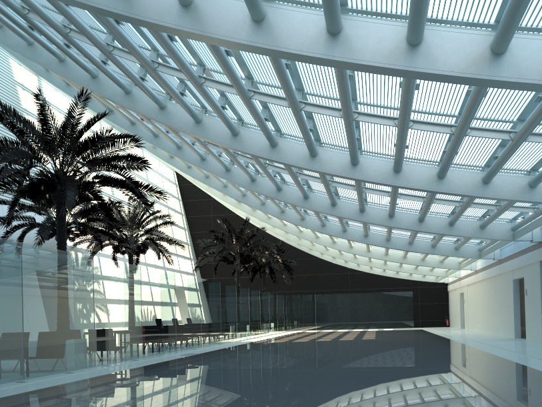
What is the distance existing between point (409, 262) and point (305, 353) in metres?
14.9

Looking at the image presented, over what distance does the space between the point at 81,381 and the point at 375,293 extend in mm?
33038

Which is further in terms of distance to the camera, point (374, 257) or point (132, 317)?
point (374, 257)

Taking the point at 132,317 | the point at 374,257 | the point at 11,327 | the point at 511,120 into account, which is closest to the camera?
the point at 511,120

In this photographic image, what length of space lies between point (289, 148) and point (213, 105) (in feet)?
7.69

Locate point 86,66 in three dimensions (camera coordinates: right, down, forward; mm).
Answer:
(-4273, -3101, 14373)

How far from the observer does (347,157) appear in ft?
44.0

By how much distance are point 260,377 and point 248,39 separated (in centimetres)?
586

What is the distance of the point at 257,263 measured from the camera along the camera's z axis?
34431 millimetres

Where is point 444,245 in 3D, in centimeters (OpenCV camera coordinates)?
(731, 177, 2441)

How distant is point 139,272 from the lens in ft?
54.8

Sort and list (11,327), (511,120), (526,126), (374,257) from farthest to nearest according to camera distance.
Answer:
(374,257)
(11,327)
(511,120)
(526,126)

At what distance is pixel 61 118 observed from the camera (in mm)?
30171

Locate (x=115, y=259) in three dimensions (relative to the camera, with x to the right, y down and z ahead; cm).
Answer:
(-753, 274, 2836)

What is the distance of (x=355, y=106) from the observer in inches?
427

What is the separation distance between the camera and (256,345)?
2288cm

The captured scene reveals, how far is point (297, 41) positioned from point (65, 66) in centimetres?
939

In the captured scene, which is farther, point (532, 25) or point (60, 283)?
point (60, 283)

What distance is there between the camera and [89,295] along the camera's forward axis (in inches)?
541

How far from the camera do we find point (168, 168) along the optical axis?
150ft

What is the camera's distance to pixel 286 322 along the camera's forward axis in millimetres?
42093

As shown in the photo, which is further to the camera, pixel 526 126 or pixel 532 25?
pixel 526 126

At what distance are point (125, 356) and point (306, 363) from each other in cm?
512
